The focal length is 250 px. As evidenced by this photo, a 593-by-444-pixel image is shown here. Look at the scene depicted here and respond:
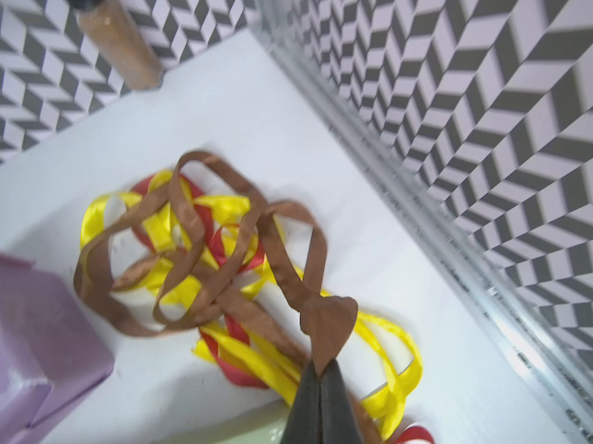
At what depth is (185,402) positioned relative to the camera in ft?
0.766

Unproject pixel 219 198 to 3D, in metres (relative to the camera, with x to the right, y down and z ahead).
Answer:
(-0.084, -0.024, 0.279)

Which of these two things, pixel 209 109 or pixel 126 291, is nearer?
pixel 126 291

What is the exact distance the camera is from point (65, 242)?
304mm

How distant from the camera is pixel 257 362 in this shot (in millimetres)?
221

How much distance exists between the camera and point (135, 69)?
0.337 metres

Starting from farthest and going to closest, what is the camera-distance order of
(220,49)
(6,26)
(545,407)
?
(220,49)
(6,26)
(545,407)

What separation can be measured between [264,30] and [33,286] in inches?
16.84

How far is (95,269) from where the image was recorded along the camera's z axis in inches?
10.32

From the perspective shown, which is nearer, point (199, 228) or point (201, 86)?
point (199, 228)

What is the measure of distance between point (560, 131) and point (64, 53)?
521mm

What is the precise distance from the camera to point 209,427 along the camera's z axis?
223 millimetres

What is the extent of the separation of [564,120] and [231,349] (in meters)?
0.314

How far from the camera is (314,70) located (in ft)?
1.263

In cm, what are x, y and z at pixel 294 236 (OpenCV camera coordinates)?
(-0.2, 1.5, 27.6)

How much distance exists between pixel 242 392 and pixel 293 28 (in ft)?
1.505

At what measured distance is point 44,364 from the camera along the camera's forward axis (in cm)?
18.7
